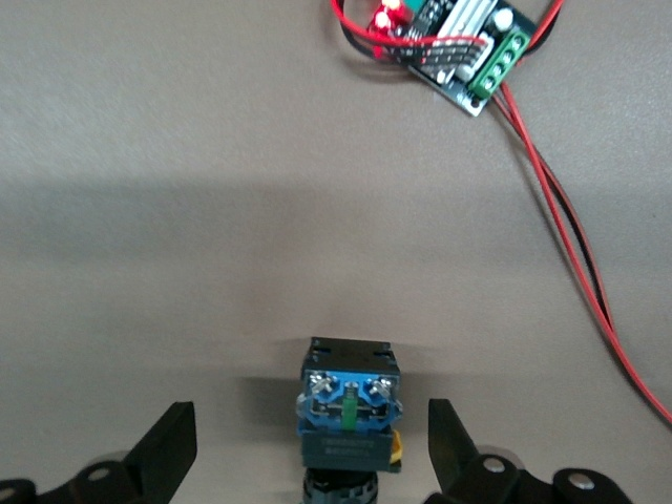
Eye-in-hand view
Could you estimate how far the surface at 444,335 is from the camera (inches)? 7 in.
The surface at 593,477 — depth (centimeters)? 10 cm.
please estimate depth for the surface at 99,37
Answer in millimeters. 143 mm.
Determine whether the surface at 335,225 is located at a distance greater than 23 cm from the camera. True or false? False.
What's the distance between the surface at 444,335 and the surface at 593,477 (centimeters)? 7 cm.
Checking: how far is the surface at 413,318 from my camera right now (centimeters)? 16 cm.
